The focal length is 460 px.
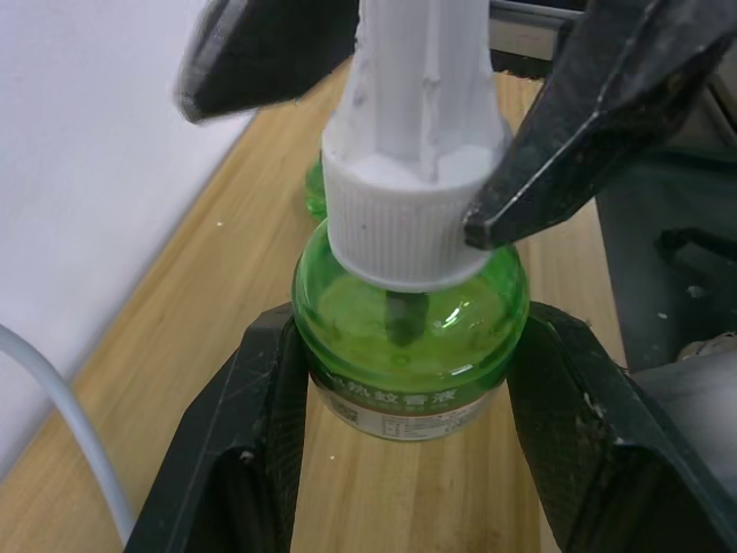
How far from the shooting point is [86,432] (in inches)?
7.60

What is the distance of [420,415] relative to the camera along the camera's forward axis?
0.07 m

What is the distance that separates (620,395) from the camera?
6.1 cm

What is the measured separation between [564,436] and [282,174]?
303 millimetres

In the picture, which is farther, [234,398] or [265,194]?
[265,194]

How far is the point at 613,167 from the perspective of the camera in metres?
0.06

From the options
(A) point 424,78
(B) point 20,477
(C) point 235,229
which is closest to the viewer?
(A) point 424,78

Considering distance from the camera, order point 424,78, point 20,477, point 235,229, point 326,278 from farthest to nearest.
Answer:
1. point 235,229
2. point 20,477
3. point 326,278
4. point 424,78

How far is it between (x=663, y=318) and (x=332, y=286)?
100.4 centimetres

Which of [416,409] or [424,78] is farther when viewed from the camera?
[416,409]

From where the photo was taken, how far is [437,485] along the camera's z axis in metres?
0.20

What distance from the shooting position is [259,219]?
30.7 centimetres

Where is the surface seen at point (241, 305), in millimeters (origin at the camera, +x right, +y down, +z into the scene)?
(-72, 19, 263)

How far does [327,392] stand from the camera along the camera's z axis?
80 mm

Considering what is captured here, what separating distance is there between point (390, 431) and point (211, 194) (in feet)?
0.92

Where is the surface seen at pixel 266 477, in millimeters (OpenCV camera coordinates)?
(-13, 27, 60)

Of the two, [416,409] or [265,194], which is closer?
[416,409]

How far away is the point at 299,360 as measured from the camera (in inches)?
3.11

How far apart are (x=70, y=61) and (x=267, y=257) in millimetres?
139

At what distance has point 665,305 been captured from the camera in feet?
2.94

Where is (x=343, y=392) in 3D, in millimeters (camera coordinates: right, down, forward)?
(-4, 20, 75)

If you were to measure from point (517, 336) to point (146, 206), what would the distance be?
263 millimetres
